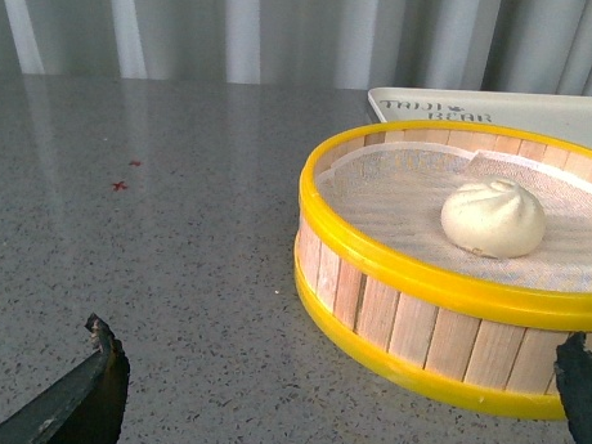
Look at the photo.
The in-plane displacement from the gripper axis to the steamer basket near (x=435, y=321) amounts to 5.3 cm right and 6.7 cm down.
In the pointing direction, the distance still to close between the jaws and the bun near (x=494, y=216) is 17.9 cm.
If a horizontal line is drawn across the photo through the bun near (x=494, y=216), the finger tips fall below it.
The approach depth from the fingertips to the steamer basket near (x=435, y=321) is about 9.9 cm.
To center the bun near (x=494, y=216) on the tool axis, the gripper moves 10.5 cm right and 5.6 cm down.
